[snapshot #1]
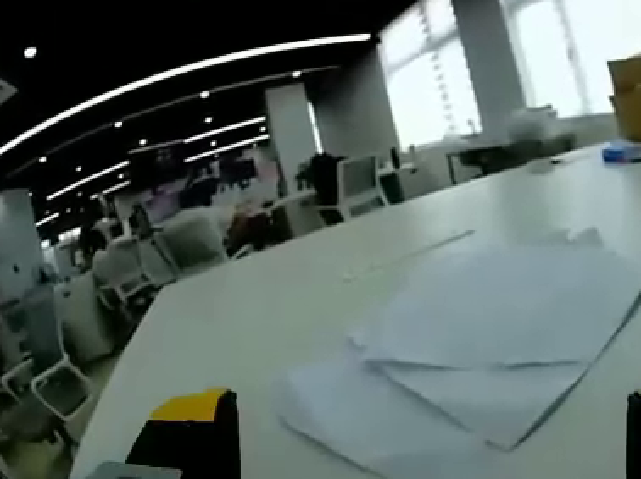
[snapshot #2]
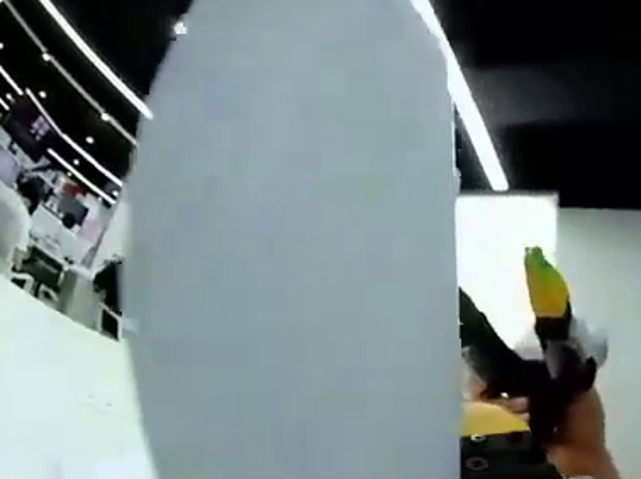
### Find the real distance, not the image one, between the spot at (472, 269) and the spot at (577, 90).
Roughly 62.7in.

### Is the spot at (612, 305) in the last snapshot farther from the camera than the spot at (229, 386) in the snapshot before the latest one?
Yes.

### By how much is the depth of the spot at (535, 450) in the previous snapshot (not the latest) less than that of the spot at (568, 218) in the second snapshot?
82.9in.

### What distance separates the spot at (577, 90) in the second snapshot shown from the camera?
Roughly 67.7in.

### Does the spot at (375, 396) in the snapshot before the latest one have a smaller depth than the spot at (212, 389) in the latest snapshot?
No.

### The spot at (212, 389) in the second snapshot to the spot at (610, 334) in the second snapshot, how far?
Roughly 101.9in.

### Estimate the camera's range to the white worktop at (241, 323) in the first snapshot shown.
Roughly 22.5in.

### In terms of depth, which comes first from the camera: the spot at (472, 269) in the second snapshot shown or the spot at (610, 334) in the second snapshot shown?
The spot at (610, 334) in the second snapshot shown.

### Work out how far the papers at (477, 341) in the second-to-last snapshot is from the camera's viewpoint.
Roughly 12.2in.

